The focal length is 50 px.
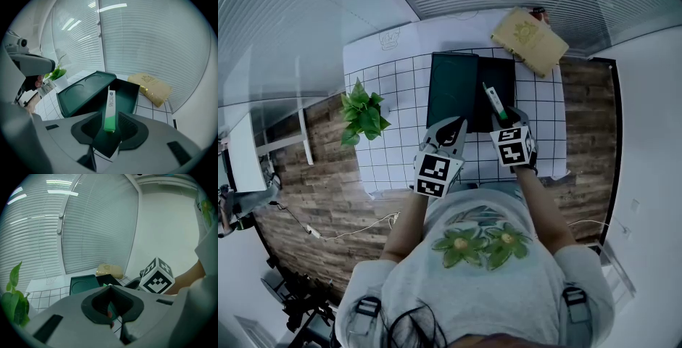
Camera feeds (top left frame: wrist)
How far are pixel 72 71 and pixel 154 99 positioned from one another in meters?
1.070

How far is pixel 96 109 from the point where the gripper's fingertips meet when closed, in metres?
0.089

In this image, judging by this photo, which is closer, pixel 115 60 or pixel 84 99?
pixel 84 99

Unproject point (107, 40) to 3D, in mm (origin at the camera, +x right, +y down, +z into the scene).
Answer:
(-15, -369, 334)

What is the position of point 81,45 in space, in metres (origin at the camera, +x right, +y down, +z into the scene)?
(-0.303, -0.449, 0.423)

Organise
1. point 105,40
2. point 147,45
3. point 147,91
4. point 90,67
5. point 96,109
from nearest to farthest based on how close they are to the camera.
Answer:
point 96,109 → point 147,91 → point 147,45 → point 105,40 → point 90,67

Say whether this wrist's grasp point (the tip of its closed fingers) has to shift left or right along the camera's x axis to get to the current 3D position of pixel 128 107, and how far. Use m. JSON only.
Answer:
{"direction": "right", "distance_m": 0.079}

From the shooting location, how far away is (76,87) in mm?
196

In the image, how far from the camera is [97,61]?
47.7 centimetres

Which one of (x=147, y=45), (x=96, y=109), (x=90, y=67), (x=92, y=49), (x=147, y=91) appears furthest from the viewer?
(x=90, y=67)

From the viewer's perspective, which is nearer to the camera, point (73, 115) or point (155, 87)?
point (73, 115)

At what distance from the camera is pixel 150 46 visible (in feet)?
0.807

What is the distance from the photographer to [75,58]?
1.863 feet

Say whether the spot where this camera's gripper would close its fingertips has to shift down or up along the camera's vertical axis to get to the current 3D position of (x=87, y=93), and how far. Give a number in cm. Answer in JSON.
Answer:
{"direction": "up", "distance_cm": 3.0}

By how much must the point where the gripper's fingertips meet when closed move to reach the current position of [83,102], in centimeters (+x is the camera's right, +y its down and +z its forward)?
(-6.7, -0.7, 2.8)

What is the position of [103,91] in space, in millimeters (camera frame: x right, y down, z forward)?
(-22, 18, 184)

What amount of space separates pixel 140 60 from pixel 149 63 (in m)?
0.079

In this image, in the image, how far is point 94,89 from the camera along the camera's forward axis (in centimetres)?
17.8

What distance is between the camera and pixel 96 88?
0.597 feet

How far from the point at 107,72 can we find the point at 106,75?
1.6 cm

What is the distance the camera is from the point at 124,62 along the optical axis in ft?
1.294

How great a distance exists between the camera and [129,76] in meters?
0.293

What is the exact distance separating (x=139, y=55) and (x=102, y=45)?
297mm

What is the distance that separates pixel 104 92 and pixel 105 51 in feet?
1.272

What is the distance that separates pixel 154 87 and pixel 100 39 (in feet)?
1.583

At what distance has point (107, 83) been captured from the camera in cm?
20.1

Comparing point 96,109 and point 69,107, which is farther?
point 96,109
